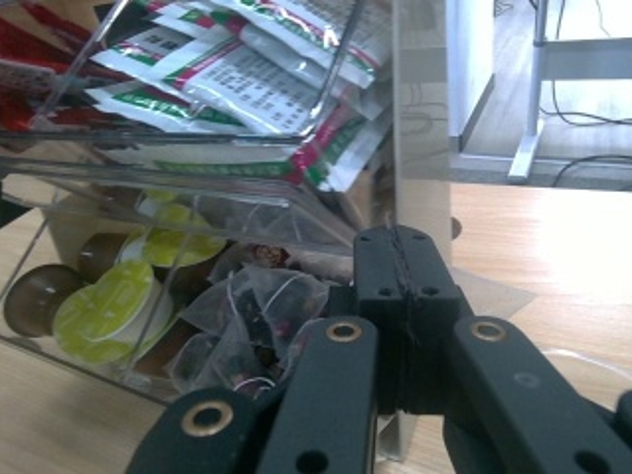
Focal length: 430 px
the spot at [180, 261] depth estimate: 27.1 centimeters
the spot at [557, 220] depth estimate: 37.1 centimeters
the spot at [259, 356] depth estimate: 24.0 centimeters
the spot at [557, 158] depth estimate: 161.5 centimeters
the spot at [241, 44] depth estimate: 17.1 centimeters
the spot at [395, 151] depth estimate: 17.1 centimeters
